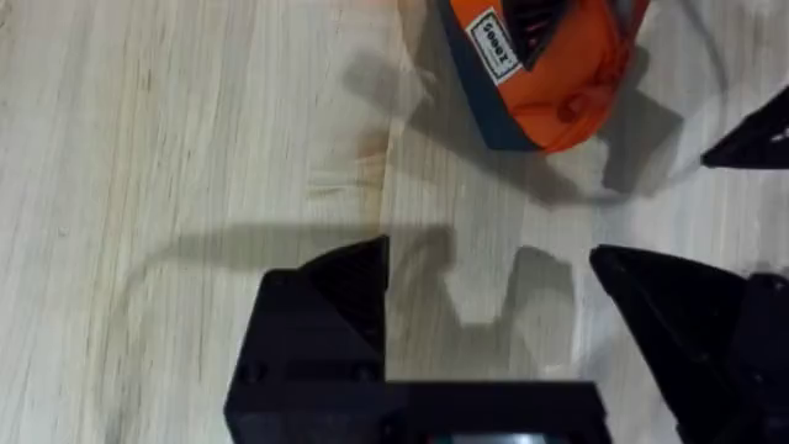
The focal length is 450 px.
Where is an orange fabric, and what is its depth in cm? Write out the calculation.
Location: (557, 96)
Edge pixels: (552, 37), (615, 92)
Size in the image = √((615 − 552)² + (92 − 37)²) = 84 px
True size ≈ 4.2 cm
Depth = focal length × true size / size in the image = 450 × 4.2 / 84 = 22.5 cm
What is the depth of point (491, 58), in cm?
25.5
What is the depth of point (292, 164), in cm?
27.3
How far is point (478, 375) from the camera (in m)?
0.28
